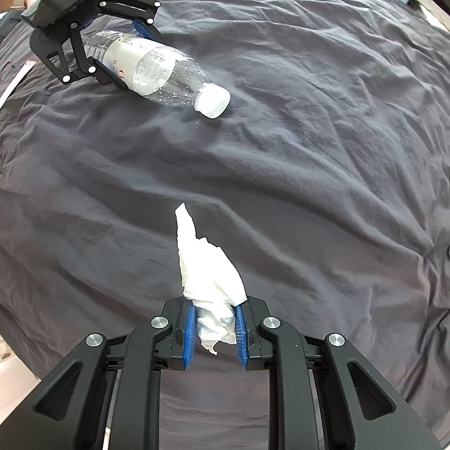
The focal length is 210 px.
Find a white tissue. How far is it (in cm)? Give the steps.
Position in the image: (211, 281)
Endpoints: (182, 285), (233, 266)
Apparent size = sqrt((233 - 182)^2 + (285 - 266)^2) = 54 px
Physical size ≈ 2.6 cm
Distance = focal length * physical size / apparent size = 210 * 2.6 / 54 = 10.1 cm
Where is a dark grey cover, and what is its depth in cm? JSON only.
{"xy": [342, 180], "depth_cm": 16.3}
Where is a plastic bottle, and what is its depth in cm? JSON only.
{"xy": [153, 69], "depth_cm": 13.7}
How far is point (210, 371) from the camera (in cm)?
17.0
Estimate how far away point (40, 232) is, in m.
0.180
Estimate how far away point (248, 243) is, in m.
0.166
